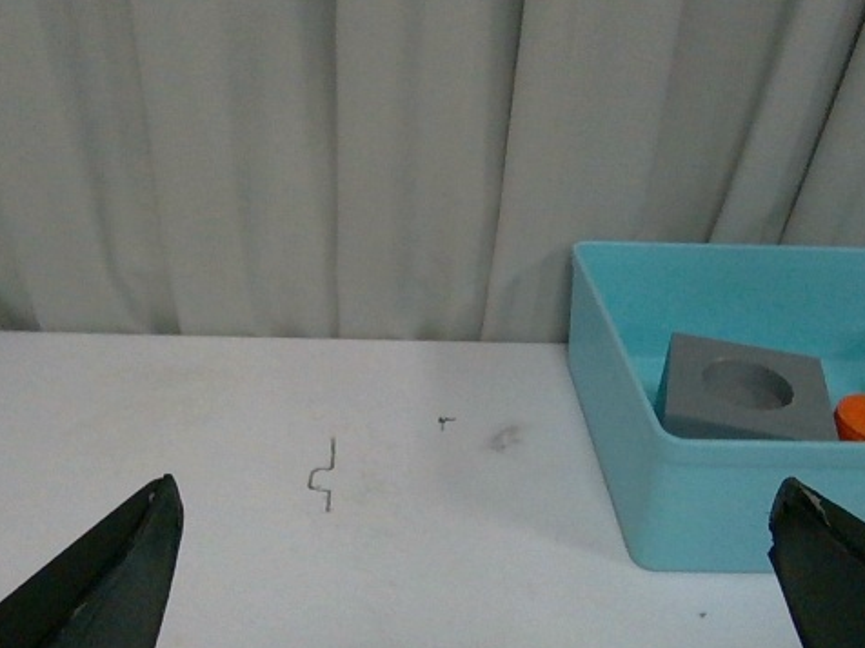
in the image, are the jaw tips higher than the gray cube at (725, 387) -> No
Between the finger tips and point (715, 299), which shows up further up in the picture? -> Point (715, 299)
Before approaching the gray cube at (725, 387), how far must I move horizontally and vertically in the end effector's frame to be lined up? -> Right: 0.191 metres, down: 0.176 metres
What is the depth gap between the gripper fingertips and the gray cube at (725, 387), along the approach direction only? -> Roughly 0.282 metres
